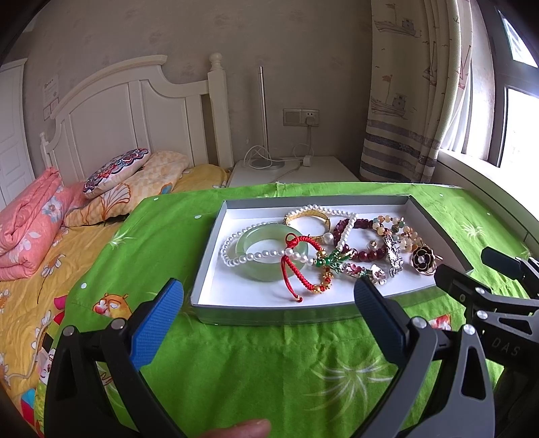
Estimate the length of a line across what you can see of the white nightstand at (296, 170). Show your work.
Actual size ≈ 51.3 cm
Edges: (231, 173), (347, 168)
Size in the image = √((347 - 231)² + (173 - 168)²) = 116 px
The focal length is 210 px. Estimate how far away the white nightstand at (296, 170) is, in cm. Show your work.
Depth = focal length × actual size / size in the image = 210 × 51.3 / 116 = 92.9 cm
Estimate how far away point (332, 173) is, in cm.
81.2
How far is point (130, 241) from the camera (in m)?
0.264
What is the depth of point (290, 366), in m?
0.129
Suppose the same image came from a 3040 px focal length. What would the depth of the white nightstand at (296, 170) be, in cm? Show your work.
Depth = focal length × actual size / size in the image = 3040 × 51.3 / 116 = 1344.4 cm
